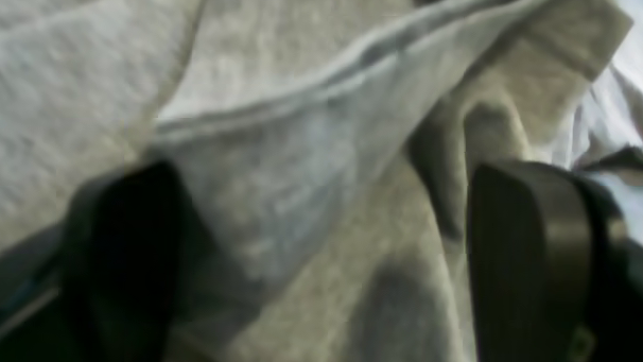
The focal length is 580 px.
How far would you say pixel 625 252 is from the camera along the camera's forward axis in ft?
0.25

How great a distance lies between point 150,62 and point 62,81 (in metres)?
0.02

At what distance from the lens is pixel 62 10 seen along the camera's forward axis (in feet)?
0.51

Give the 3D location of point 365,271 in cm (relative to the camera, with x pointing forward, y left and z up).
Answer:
(12.5, -1.0, -2.0)

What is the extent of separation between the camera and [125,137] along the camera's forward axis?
0.14m

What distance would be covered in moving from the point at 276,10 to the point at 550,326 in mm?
110

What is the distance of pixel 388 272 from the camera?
12.5 centimetres

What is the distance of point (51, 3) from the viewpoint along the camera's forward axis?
156 mm

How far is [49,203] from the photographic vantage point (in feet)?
0.42

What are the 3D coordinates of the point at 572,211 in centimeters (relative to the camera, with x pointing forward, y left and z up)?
(8.0, -3.5, -0.4)

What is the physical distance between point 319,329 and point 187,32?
0.283 feet

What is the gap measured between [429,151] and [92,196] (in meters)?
0.08

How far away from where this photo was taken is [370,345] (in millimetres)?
119

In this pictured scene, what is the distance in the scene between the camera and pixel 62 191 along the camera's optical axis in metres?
0.13

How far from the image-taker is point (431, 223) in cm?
13.1

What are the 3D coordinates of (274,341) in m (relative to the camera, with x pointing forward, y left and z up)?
(0.115, 0.009, -0.033)

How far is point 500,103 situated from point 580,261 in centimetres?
7.7

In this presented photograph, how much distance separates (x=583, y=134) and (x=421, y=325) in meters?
0.11
